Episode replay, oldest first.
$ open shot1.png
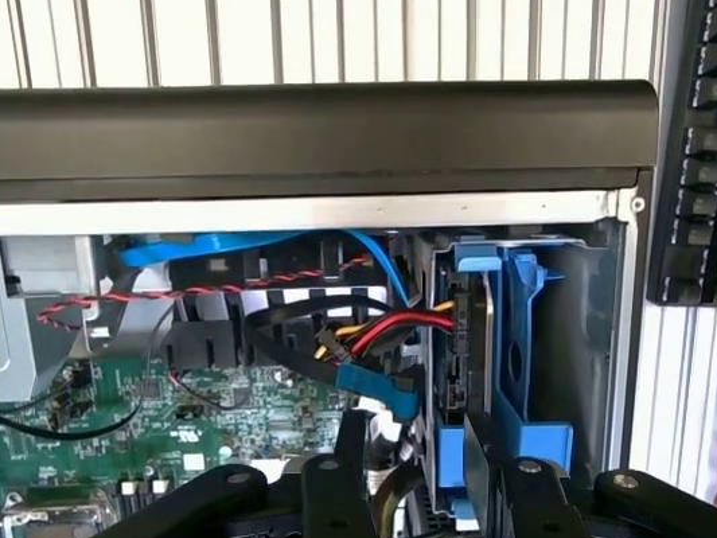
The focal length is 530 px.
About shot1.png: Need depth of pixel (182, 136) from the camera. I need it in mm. Roughly 176 mm.
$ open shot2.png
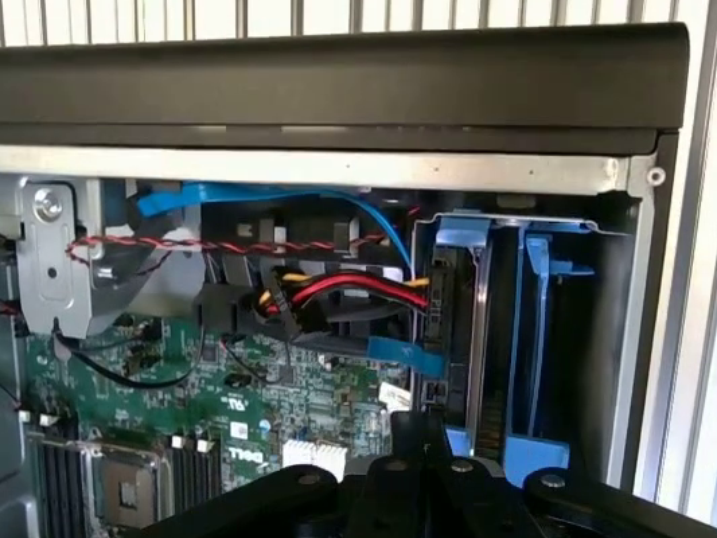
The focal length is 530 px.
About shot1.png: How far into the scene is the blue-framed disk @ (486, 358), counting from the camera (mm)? Approximately 210 mm.
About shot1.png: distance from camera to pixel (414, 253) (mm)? I'd say 254 mm.
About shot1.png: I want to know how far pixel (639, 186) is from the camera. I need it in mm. Approximately 180 mm.
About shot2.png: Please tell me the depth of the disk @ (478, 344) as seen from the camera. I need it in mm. Approximately 184 mm.
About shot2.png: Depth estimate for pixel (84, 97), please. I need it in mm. Approximately 194 mm.
